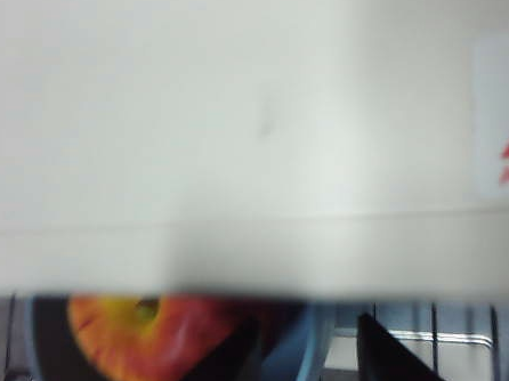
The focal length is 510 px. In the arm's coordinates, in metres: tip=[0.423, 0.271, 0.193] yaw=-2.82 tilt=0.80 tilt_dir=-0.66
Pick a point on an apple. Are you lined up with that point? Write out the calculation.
Apple: pixel (121, 339)
Where the gripper would land, going straight down: (460, 343)
Error right in the picture ≈ -0.068 m
Error up in the picture ≈ -0.002 m
Picture right, in the arm's axes = (cos(yaw), sin(yaw)) = (cos(-2.82), sin(-2.82)) = (-0.949, -0.316)
Picture up, in the arm's axes = (-sin(yaw), cos(yaw)) = (0.316, -0.949)
Move = error right × picture right + error up × picture up = -0.068 × (-0.949, -0.316) + (-0.002) × (0.316, -0.949) = (0.064, 0.023) m
Target = tip + move = (0.423, 0.271) + (0.064, 0.023) = (0.487, 0.294) m
Distance to move = √(0.064² + 0.023²) = 0.068 m
Lined up (within 0.02 m)? 0.068 ≥ 0.02, so no
